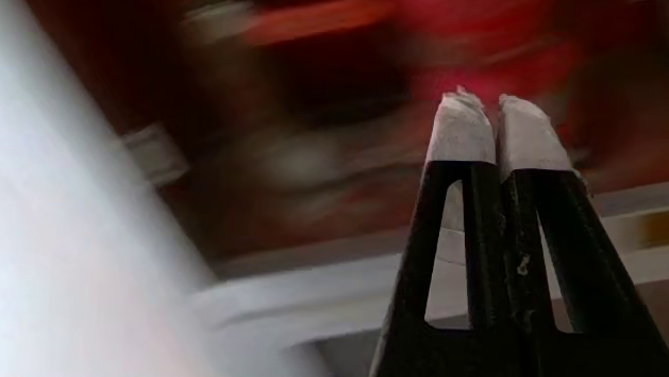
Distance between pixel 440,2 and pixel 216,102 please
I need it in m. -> 0.163 meters
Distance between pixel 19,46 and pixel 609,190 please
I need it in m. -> 0.316 meters
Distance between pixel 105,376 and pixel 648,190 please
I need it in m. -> 0.799 meters
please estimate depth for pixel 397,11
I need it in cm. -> Somewhere near 35.2 centimeters.
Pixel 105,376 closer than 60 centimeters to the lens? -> no
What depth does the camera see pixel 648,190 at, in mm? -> It's roughly 388 millimeters from the lens.
